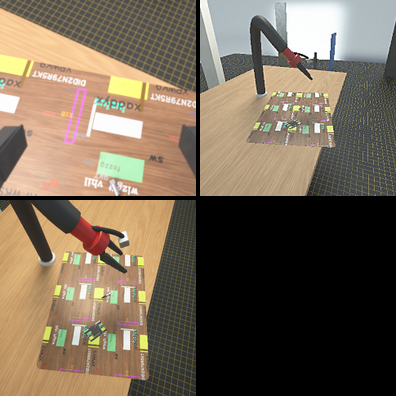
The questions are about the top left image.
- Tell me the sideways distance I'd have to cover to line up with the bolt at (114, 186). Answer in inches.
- 0.5 in right, roughly.
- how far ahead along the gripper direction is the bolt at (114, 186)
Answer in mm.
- 113 mm more.
